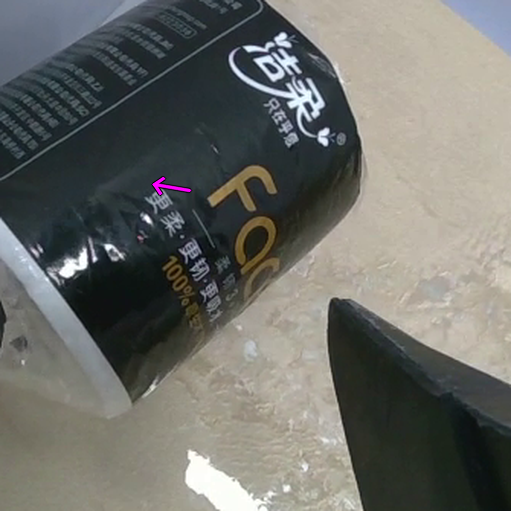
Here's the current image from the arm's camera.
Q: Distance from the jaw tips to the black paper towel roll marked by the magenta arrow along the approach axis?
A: 0.9 inches
